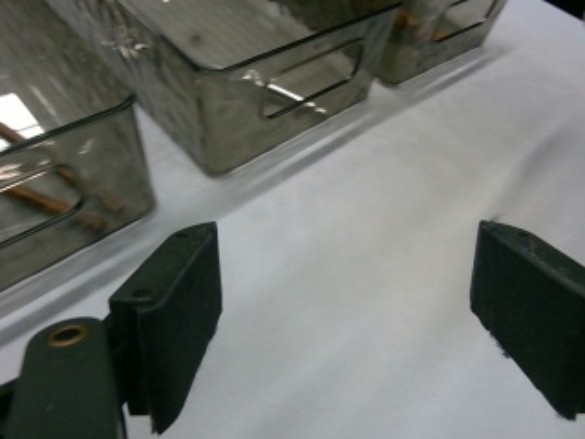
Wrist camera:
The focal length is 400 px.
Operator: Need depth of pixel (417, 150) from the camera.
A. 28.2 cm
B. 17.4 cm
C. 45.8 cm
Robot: A.
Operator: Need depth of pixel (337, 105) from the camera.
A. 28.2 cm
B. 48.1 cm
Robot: A.
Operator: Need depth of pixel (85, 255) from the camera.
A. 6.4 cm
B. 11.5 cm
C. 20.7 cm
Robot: C.
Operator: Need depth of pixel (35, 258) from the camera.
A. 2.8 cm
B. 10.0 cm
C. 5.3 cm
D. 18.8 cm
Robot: D.
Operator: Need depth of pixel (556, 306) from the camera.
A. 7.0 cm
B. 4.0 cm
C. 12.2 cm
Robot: A.
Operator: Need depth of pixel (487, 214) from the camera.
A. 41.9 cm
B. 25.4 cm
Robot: B.
